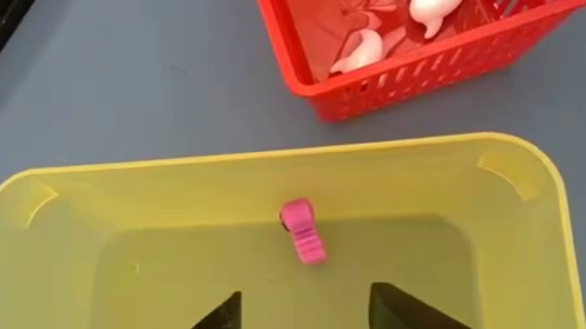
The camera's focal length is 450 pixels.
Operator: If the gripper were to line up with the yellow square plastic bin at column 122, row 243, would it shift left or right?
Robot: Left.
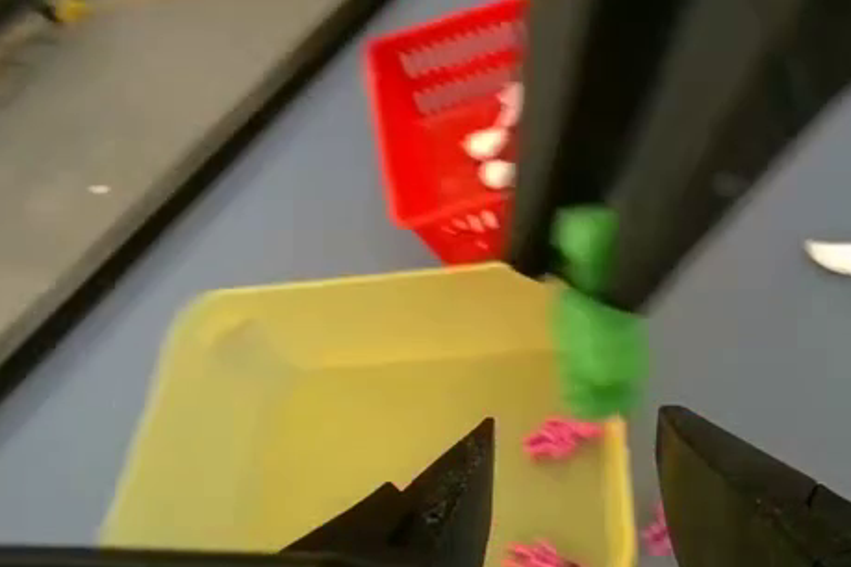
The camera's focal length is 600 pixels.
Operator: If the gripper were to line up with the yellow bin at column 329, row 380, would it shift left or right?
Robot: Left.
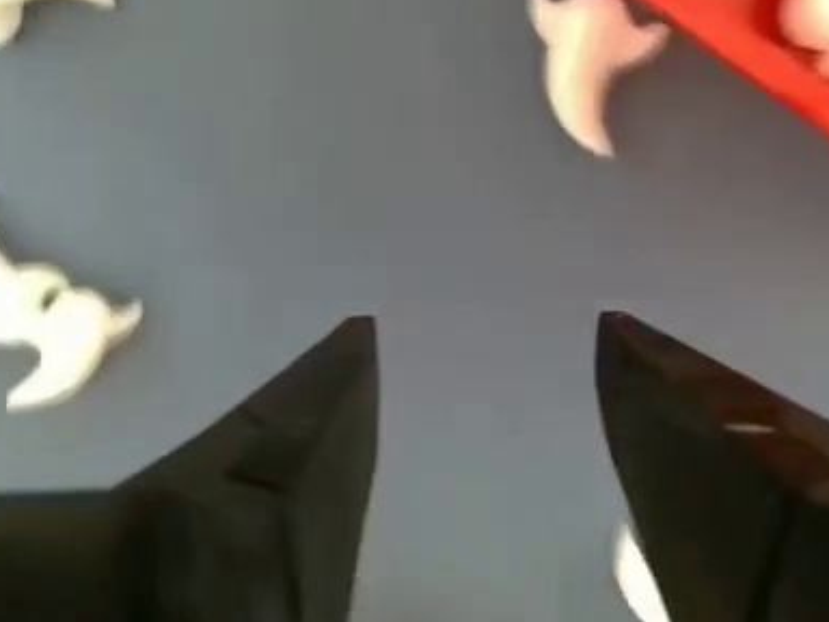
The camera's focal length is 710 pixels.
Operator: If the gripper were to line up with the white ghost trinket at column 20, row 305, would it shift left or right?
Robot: Left.
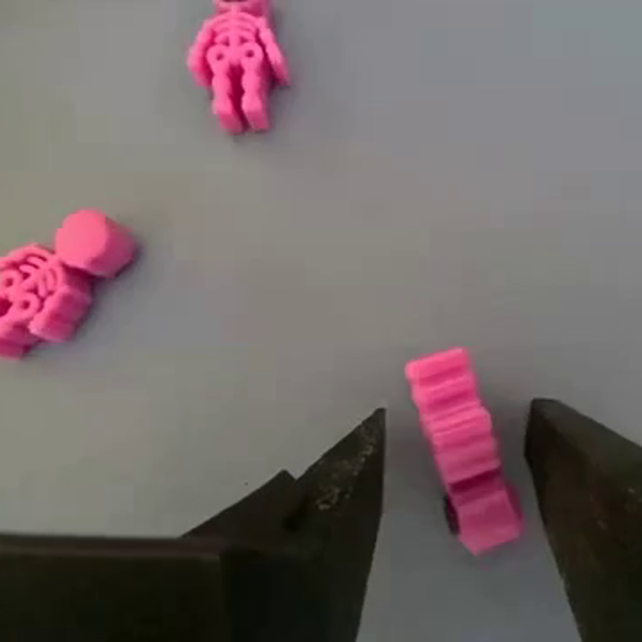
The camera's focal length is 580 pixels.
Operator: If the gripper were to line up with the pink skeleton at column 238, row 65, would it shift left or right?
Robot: Left.
